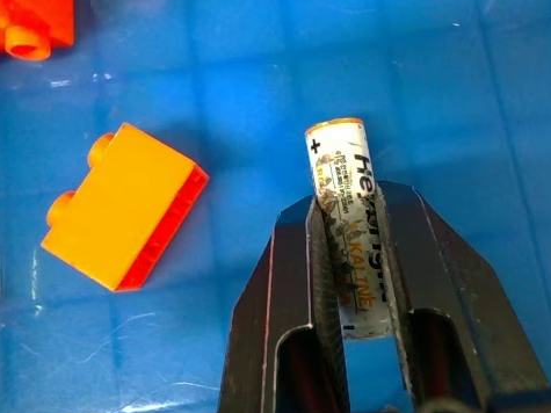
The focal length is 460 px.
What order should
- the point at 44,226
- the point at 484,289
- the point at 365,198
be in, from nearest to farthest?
the point at 484,289 < the point at 365,198 < the point at 44,226

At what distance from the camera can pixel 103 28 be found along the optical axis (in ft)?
0.417

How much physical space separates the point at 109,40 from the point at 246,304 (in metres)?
0.092

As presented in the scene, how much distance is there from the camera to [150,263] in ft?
0.369

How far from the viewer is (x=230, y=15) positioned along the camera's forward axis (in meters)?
0.126

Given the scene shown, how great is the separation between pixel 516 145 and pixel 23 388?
5.44 inches

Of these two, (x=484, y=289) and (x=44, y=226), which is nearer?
(x=484, y=289)

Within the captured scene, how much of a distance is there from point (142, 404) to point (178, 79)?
0.084m

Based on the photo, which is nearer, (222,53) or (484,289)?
(484,289)

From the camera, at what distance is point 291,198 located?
0.119 meters

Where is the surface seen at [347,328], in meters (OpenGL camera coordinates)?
(0.015, -0.025, -0.093)

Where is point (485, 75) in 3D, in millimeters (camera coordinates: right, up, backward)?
(56, 35, -118)

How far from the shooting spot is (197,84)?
0.409ft

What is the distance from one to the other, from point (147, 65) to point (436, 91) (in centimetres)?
7.9

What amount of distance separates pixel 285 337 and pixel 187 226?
61mm

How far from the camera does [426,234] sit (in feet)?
0.253

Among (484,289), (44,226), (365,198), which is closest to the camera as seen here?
(484,289)

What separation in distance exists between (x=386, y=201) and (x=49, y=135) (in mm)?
91

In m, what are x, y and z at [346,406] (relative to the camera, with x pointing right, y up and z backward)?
(0.011, -0.031, -0.070)

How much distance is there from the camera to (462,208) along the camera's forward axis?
11.3 centimetres

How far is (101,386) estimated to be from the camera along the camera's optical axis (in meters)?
0.117

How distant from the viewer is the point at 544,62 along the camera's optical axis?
0.116m
